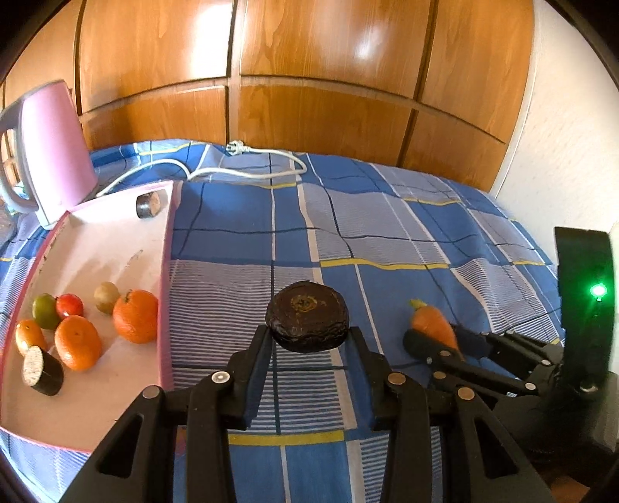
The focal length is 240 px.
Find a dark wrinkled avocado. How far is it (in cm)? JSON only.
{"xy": [308, 315], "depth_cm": 11.5}
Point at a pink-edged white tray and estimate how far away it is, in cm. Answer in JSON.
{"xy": [117, 247], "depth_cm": 20.2}
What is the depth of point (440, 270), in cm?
24.7
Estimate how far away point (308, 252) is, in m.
0.241
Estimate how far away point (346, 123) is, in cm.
42.3
